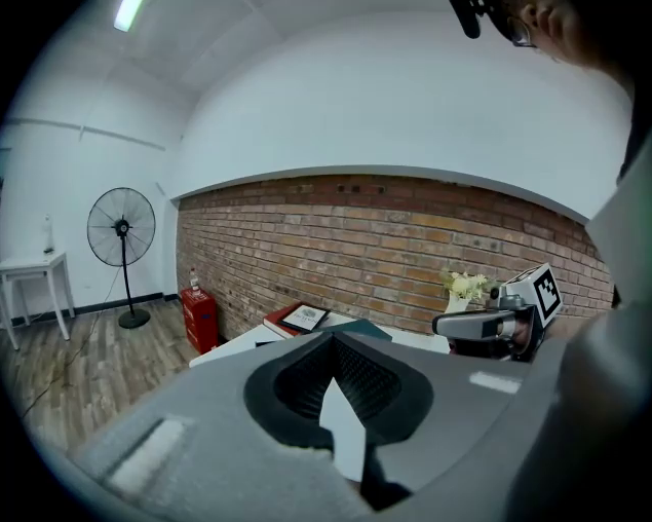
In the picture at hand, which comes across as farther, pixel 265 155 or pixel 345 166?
pixel 265 155

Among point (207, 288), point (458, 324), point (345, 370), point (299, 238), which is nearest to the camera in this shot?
point (345, 370)

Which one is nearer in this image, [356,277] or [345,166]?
[345,166]

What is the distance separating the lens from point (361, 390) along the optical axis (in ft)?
0.226

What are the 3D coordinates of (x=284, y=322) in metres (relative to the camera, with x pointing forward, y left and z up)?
(0.551, 0.154, -0.229)

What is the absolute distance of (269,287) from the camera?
3.119 feet

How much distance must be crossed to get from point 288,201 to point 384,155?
0.568m

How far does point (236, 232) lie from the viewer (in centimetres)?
105.6

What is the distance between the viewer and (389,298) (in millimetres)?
664

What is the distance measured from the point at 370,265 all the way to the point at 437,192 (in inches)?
17.46

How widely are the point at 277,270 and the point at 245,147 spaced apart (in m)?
0.816

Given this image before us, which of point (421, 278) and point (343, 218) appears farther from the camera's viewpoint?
point (343, 218)

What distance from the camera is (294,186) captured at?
82.6 centimetres

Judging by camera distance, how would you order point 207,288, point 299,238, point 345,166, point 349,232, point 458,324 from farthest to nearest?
point 207,288 → point 299,238 → point 349,232 → point 345,166 → point 458,324

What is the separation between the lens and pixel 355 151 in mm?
535

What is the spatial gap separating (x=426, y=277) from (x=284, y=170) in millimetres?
821

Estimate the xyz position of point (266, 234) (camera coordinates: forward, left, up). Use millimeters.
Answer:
(931, 374, 164)

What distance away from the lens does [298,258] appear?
84.5cm

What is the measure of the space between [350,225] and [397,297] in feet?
1.300

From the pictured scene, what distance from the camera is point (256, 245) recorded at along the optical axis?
3.196 feet

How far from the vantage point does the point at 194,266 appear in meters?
1.432

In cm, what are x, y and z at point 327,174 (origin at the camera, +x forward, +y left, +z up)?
(68.3, -0.4, 41.5)

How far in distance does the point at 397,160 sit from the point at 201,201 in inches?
69.57
